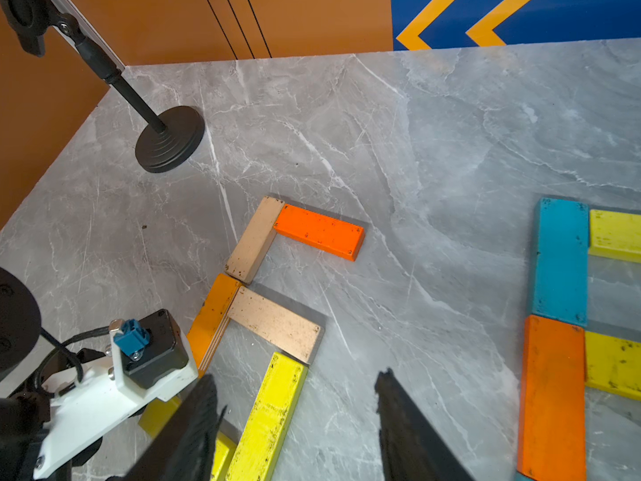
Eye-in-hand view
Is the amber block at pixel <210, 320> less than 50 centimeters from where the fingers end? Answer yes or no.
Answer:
Yes.
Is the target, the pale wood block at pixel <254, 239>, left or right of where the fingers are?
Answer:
left
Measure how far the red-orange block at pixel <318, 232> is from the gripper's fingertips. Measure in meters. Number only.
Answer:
0.200
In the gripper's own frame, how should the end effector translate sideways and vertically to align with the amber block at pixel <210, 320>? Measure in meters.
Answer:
left: 0.084 / down: 0.118
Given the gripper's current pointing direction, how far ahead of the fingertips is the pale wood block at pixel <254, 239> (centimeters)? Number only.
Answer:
20.6
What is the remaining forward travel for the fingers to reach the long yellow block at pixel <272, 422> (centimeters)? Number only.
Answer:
7.7
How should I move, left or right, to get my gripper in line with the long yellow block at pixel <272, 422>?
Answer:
left
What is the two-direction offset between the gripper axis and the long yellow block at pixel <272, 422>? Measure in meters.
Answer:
left: 0.020 / down: 0.141
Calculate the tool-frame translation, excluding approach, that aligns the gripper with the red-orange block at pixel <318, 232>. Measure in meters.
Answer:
right: 0.018 / down: 0.051
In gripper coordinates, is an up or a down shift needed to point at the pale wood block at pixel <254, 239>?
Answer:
down
